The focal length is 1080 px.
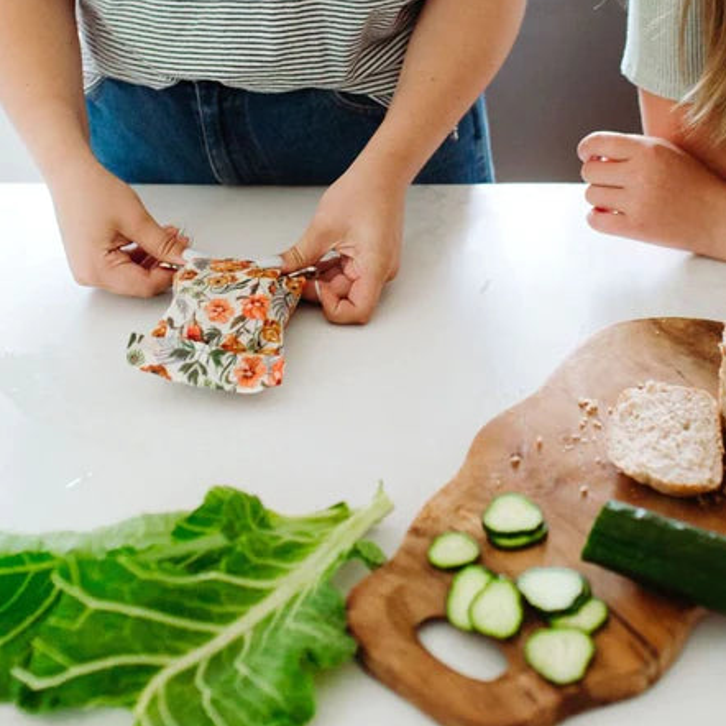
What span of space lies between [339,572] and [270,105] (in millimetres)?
642

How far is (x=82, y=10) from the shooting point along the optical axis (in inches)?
50.5

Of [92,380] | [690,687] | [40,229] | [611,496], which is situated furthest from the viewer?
[40,229]

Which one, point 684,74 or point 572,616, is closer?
point 572,616

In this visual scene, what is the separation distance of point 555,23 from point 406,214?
1.09m

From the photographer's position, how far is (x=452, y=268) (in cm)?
116

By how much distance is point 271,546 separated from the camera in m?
0.80

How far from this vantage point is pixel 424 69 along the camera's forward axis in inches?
45.4

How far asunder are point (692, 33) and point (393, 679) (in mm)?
795

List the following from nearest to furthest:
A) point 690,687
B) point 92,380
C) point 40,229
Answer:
point 690,687, point 92,380, point 40,229

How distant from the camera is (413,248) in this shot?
3.93 feet

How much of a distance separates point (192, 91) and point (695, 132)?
58cm

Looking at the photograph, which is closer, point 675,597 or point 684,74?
point 675,597

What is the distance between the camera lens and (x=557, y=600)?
764 mm

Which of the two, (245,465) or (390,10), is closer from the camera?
(245,465)

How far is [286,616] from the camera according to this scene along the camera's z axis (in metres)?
0.76

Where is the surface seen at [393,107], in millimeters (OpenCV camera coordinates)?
(33, -273, 1147)

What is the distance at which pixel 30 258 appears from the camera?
121cm

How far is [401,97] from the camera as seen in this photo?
1149 mm

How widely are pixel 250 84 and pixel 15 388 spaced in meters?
0.45

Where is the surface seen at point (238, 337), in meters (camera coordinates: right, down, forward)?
(-0.12, -0.02, 1.02)

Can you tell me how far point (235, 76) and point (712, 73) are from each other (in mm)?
525

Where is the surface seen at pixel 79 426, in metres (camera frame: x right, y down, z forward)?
(-0.25, 0.06, 0.98)
